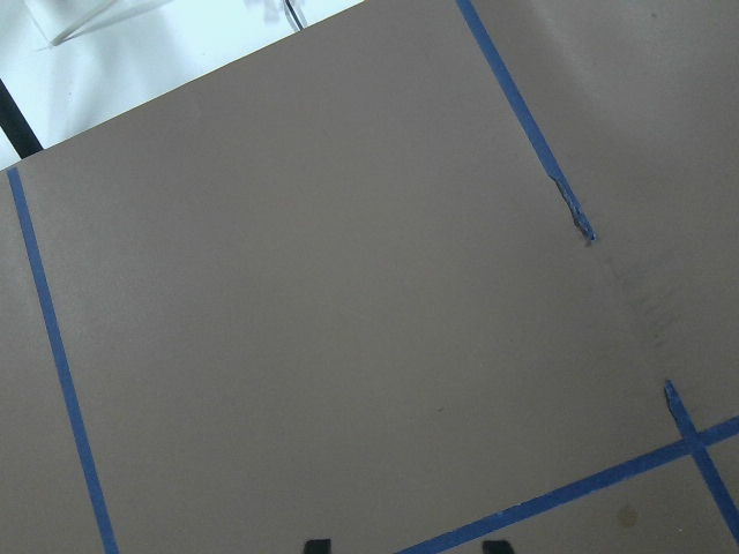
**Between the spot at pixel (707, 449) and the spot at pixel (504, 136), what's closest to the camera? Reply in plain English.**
The spot at pixel (707, 449), I think.

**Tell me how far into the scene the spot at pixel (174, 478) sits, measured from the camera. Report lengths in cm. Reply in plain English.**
Its depth is about 39.0 cm.

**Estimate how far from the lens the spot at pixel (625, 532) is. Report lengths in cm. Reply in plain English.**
Close to 34.0 cm.

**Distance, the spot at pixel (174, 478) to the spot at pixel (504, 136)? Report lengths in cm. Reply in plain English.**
That's roughly 34.9 cm.

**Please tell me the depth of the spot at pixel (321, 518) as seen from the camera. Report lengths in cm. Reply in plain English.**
Depth: 37.0 cm.

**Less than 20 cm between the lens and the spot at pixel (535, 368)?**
no

